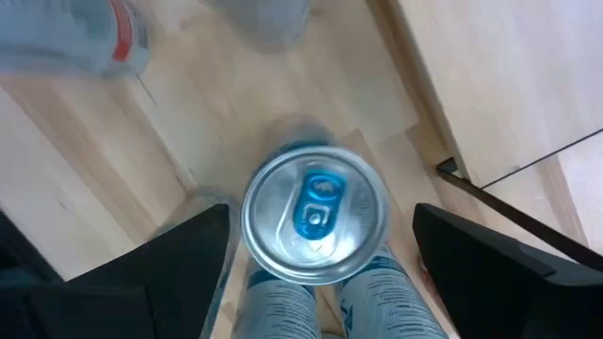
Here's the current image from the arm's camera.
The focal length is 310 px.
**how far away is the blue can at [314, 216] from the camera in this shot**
105 millimeters.

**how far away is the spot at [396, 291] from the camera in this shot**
184 millimeters.

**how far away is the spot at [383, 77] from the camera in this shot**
224 millimeters.

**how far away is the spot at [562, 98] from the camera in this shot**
189 millimeters.

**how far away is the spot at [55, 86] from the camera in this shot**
217 millimeters.

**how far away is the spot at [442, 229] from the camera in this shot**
90 millimeters.

